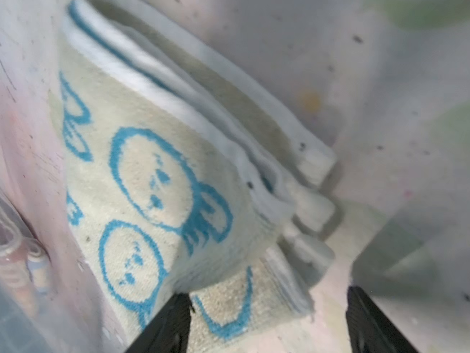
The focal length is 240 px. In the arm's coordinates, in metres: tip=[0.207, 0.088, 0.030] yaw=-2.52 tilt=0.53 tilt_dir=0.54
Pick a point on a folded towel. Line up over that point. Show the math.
Folded towel: pixel (156, 198)
Spot straight below the gripper: (263, 298)
Offset right in the picture ≈ -0.053 m
Offset up in the picture ≈ 0.028 m
Picture right, in the arm's axes = (cos(yaw), sin(yaw)) = (cos(-2.52), sin(-2.52)) = (-0.813, -0.582)
Picture up, in the arm's axes = (-sin(yaw), cos(yaw)) = (0.582, -0.813)
Move = offset right × picture right + offset up × picture up = -0.053 × (-0.813, -0.582) + 0.028 × (0.582, -0.813) = (0.059, 0.008) m
New position = tip + move = (0.207, 0.088) + (0.059, 0.008) = (0.266, 0.096) m
Distance to move = √(0.059² + 0.008²) = 0.060 m
Lined up to begin with (within 0.02 m)? 0.060 ≥ 0.02, so no
